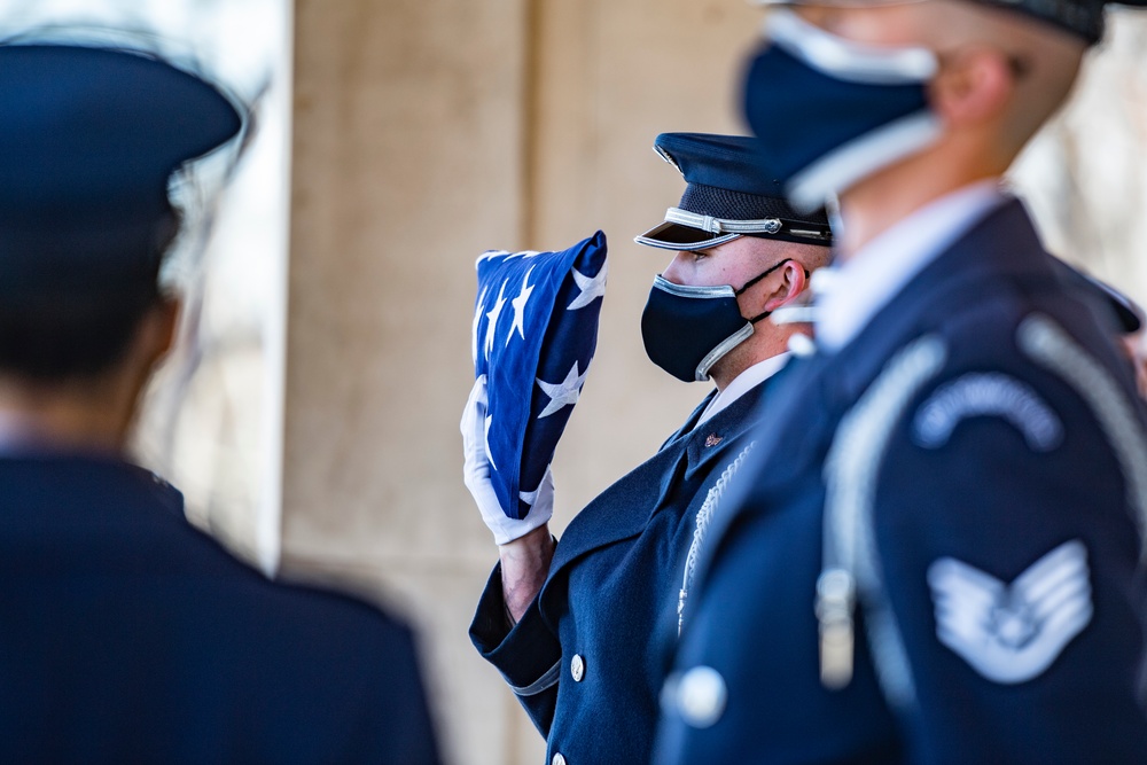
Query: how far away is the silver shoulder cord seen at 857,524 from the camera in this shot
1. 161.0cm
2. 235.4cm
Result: 1.
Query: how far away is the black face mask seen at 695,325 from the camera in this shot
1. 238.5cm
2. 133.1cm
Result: 1.
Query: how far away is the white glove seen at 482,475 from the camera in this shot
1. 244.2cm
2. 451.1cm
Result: 1.
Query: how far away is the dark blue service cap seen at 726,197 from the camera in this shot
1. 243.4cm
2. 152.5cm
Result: 1.
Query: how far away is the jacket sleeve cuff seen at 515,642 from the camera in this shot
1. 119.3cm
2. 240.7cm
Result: 2.
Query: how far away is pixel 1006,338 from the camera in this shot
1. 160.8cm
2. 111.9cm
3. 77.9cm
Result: 1.
